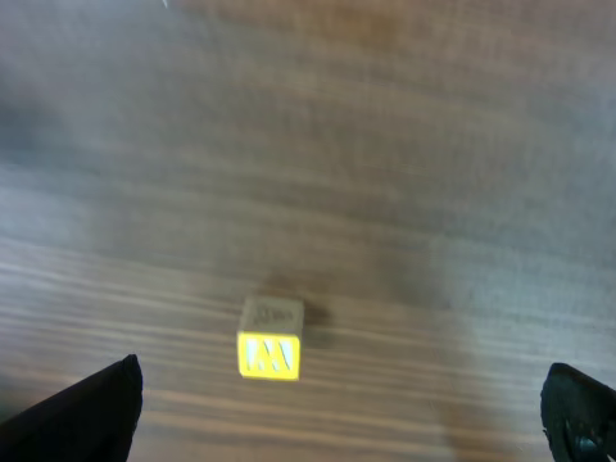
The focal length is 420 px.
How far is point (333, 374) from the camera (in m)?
0.255
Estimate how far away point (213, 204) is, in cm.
19.8
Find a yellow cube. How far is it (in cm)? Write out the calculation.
Position in the image: (271, 327)
Edge pixels: (266, 379), (272, 297)
Span in pixels = √((272 - 266)² + (379 - 297)²) = 82 px
Actual span ≈ 4.2 cm
Distance from the camera = focal length × actual span / span in pixels = 420 × 4.2 / 82 = 21.5 cm
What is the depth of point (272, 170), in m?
0.189
